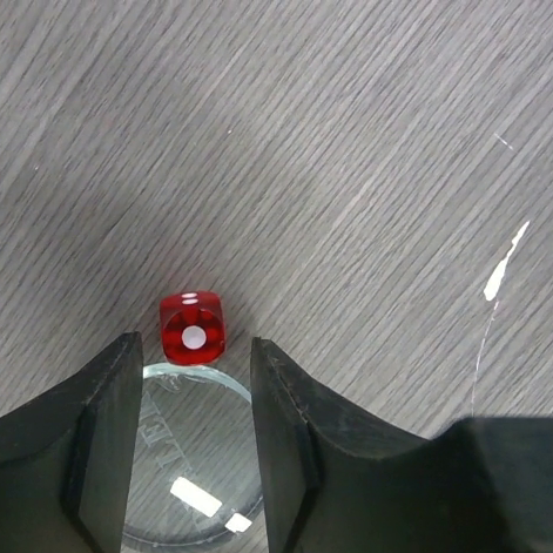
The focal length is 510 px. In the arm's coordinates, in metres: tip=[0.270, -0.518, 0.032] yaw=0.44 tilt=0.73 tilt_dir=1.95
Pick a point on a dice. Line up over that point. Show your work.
Dice: at (194, 337)
Going straight down, the gripper lands at: (192, 345)
Offset right in the picture ≈ 0.000 m
Offset up in the picture ≈ 0.004 m
Picture right, in the arm's axes = (cos(yaw), sin(yaw)) = (cos(0.44), sin(0.44)) = (0.905, 0.426)
Picture up, in the arm's axes = (-sin(yaw), cos(yaw)) = (-0.426, 0.905)
Move = offset right · picture right + offset up · picture up = 0.000 · (0.905, 0.426) + 0.004 · (-0.426, 0.905) = (-0.002, 0.004) m
Goal = tip + move = (0.270, -0.518) + (-0.002, 0.004) = (0.268, -0.514) m
Length of the move = √((-0.002)² + 0.004²) = 0.004 m
Already lined up (within 0.02 m)? 0.004 < 0.02, so yes
